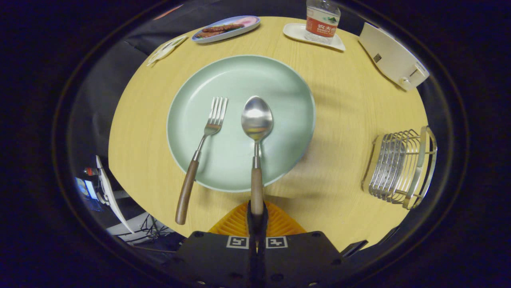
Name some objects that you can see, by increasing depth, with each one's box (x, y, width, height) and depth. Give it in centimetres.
- light green plate: [167, 55, 148, 137]; 15.3 cm
- metal fork: [175, 97, 53, 128]; 15.9 cm

